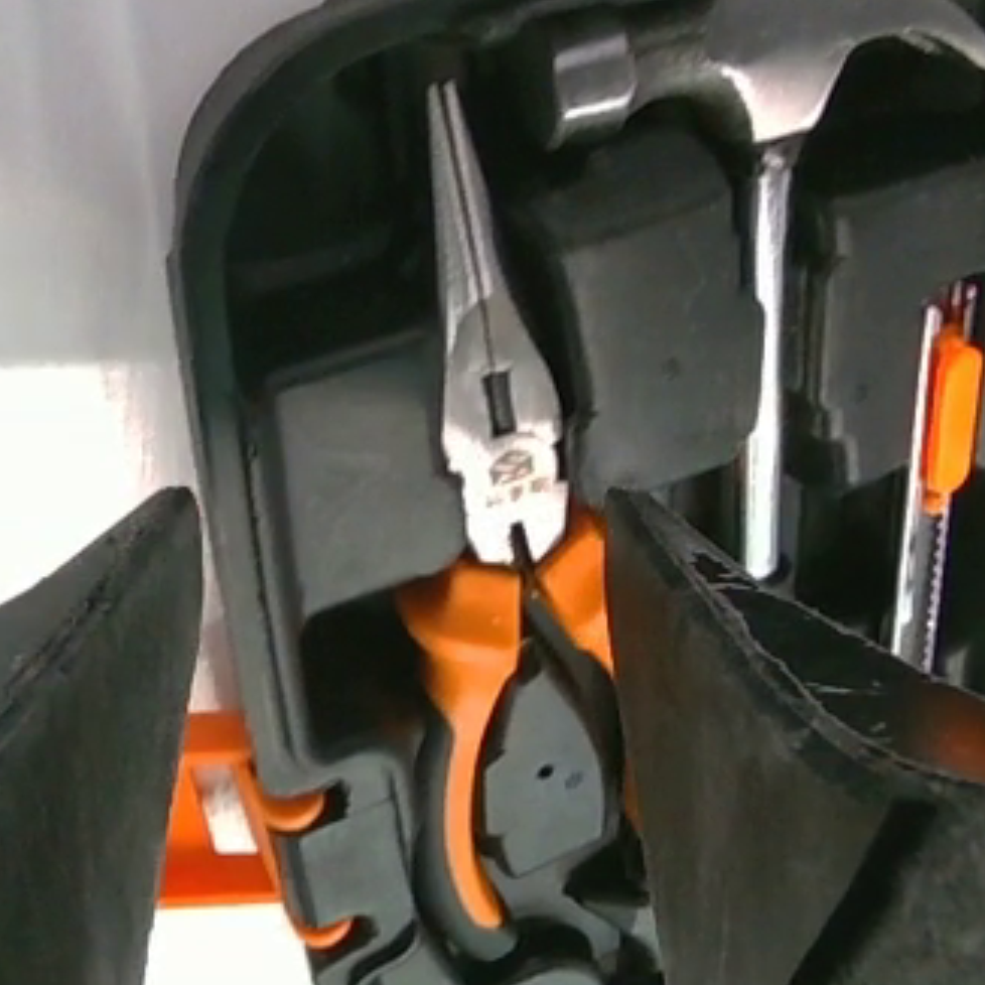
Sweeping the pliers located at 524,584 farther from the hammer located at 753,55: fingers go on which side of the pliers located at 524,584, left or right, in the camera view? Right.
Suppose someone mistakenly exchanged the positions of the hammer located at 753,55 and the pliers located at 524,584. Would the hammer located at 753,55 end up on the right or left of the pliers located at 524,584 from this camera's view? Left.
